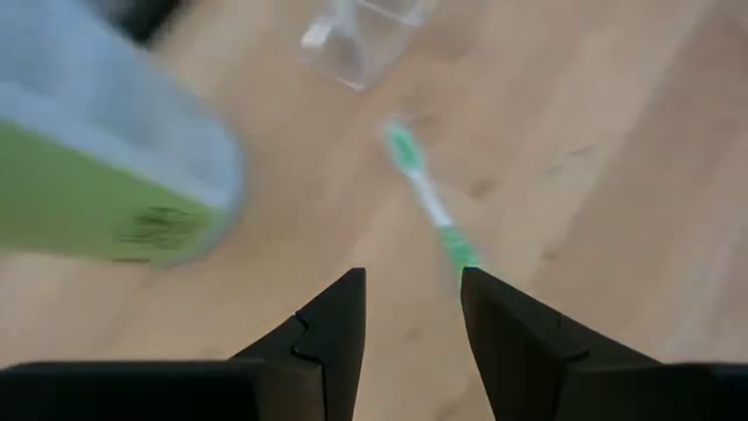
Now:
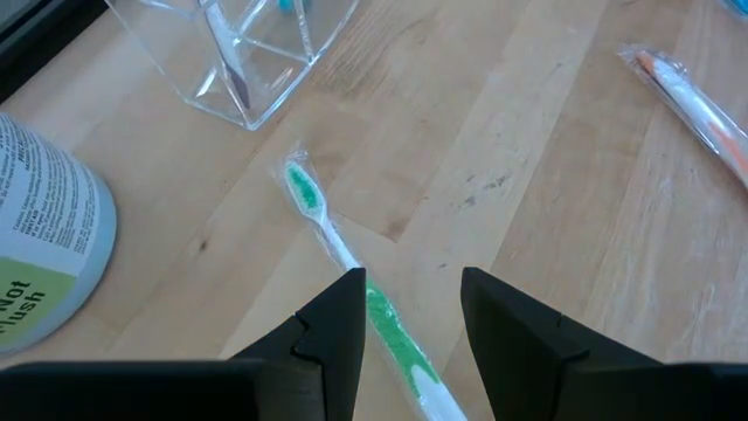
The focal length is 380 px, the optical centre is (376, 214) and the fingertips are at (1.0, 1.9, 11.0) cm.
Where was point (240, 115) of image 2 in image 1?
[348, 75]
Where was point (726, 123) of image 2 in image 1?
out of view
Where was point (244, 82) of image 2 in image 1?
[354, 44]
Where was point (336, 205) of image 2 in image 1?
[432, 164]
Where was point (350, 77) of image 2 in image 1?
[450, 41]
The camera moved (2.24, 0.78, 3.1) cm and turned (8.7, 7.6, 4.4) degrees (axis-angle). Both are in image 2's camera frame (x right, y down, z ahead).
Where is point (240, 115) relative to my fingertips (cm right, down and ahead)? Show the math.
Match in image 1: (348, 75)
Lens distortion: small
With the camera's turn undone = (348, 75) rotated by (-8.7, -7.6, -4.4) degrees = (290, 140)
Parallax in x = 290 − 240 = 50 px
Pixels from centre = 290 − 376 = -86 px
Depth = (focal length × move right − pixels from centre × move ahead) / parallax = (380 × 2.24 − (-86) × 3.1) / 50 = (851.2 − (-266.6)) / 50 = 1117.8 / 50 = 22.4 cm
Right of the camera = (x − centre x) × depth / focal length = (240 − 376) × 22.4 / 380 = -8.0 cm
Down from the camera = (y − centre y) × depth / focal length = (115 − 214) × 22.4 / 380 = -5.8 cm
From the fingertips = (right, down, depth) − fingertips = (-8.0, -5.8, 22.4) − (1.0, 1.9, 11.0) = (-9.0, -7.7, 11.4) cm
If I closed now, would that point be between the fingertips? no
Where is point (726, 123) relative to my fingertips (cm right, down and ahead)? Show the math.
Match in image 1: out of view, so can't triangulate
Estimated depth ≈ 20.1 cm
Right of the camera ≈ 18.7 cm
Down from the camera ≈ -4.9 cm
From the fingertips = (right, down, depth) − fingertips = (18.7, -4.9, 20.1) − (1.0, 1.9, 11.0) = (17.7, -6.8, 9.1) cm
If I closed now, would that point be between the fingertips? no
